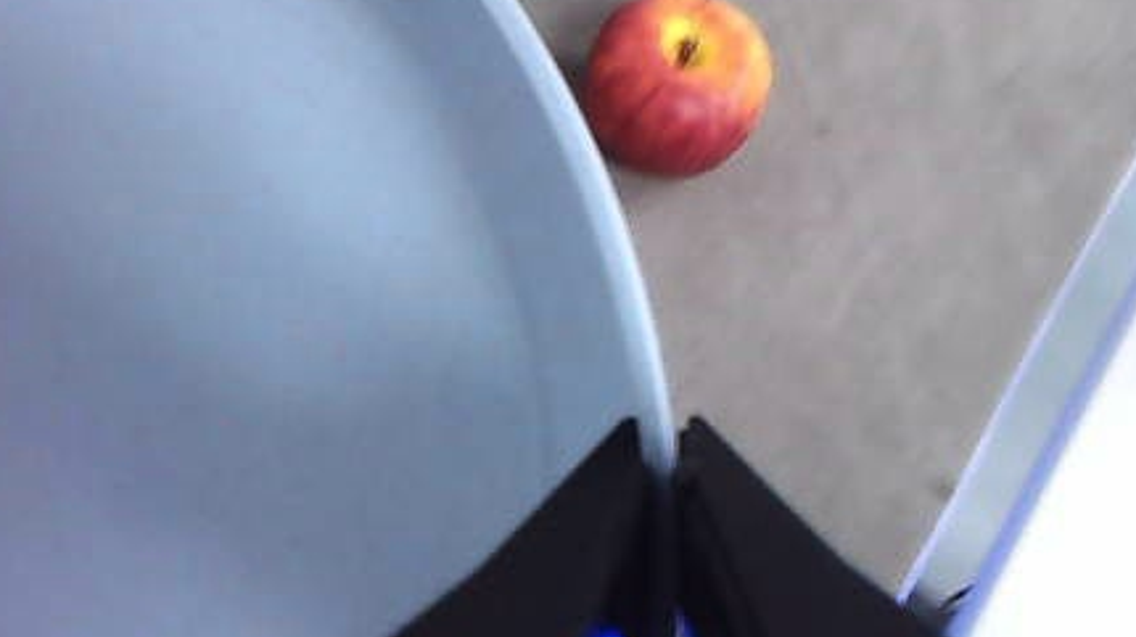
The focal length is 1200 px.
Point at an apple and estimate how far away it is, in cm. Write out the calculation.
Position in the image: (680, 62)
Opposite edges: (590, 60), (765, 104)
Size in pixels = √((765 − 590)² + (104 − 60)²) = 180 px
True size ≈ 7.2 cm
Distance = focal length × true size ÷ size in pixels = 1200 × 7.2 ÷ 180 = 48.0 cm
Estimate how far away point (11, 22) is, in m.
0.170
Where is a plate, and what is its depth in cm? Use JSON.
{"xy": [223, 286], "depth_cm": 16.7}
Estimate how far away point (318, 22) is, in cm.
15.5
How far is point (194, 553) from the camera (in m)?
0.173
